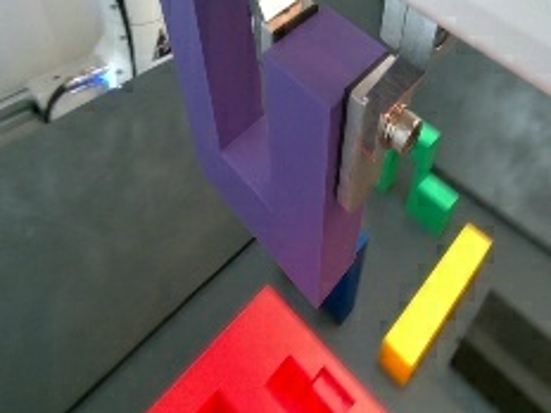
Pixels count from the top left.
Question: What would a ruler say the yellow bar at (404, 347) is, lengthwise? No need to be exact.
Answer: 21 centimeters

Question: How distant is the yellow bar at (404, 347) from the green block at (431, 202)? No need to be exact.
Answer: 19 centimeters

